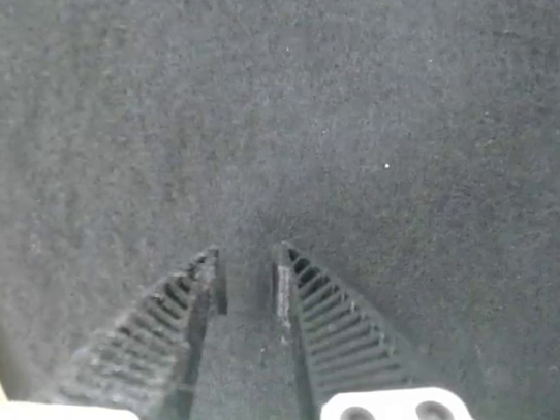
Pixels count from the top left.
Q: Under 100 millimeters from the camera, the surface at (417, 248)?
A: No.
Q: Given the surface at (456, 380) and the surface at (349, 406), return the one closer to the camera.
A: It looks like the surface at (349, 406) is nearer.
Q: Depth estimate for the surface at (211, 226), please.
A: I'd say 140 millimeters.
Q: How far off is the surface at (430, 194) from whoever took this picture?
A: Looks like 141 millimeters.
Q: Looking at this photo, what's the depth of the surface at (442, 73)?
A: It's about 140 millimeters away.
Q: Estimate depth: the surface at (232, 388).
A: That's 141 millimeters.
